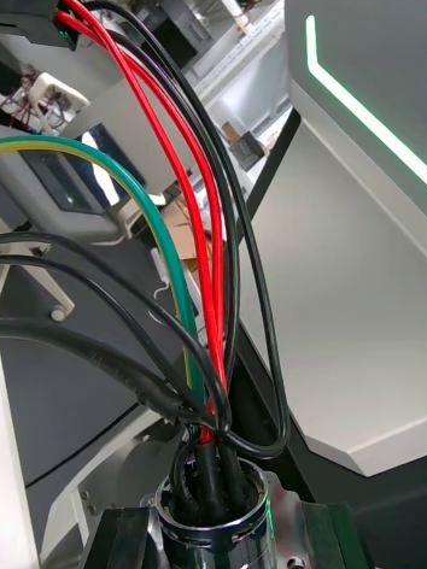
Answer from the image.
- Give me the depth of the flanged socket near <214, 541>.
- I'd estimate 92 mm.
- Relative to the camera, is pixel <322, 179> farther off than pixel <191, 470>?
- yes
- How far off is pixel <133, 541> from whoever took this picture?
- Pixel <133, 541> sits about 93 mm away.
- Which is further into the scene, pixel <407, 428> or pixel <197, 63>?
- Farther: pixel <197, 63>
- closer one? pixel <79, 374> / pixel <311, 426>
- pixel <311, 426>
